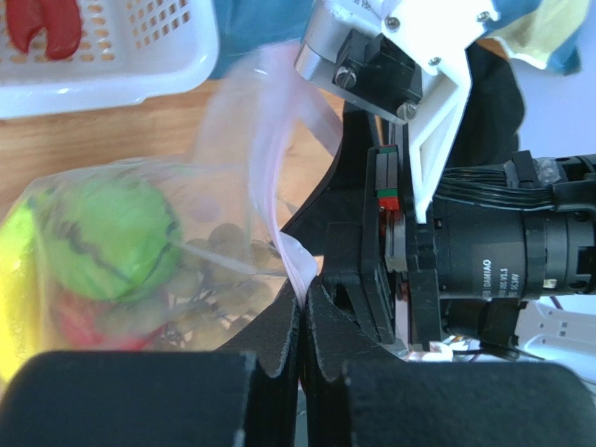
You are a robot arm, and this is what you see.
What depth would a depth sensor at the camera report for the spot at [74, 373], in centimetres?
3.3 cm.
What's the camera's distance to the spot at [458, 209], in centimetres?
15.8 cm.
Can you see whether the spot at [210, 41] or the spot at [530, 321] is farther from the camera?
The spot at [530, 321].
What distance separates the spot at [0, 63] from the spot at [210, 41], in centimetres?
15.3 cm.
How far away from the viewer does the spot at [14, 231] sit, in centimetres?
24.8 cm.
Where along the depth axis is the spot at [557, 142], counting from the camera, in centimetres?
74.7 cm.
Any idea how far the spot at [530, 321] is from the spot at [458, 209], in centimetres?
42.7 cm.
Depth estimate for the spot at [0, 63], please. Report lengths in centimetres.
29.3 cm.
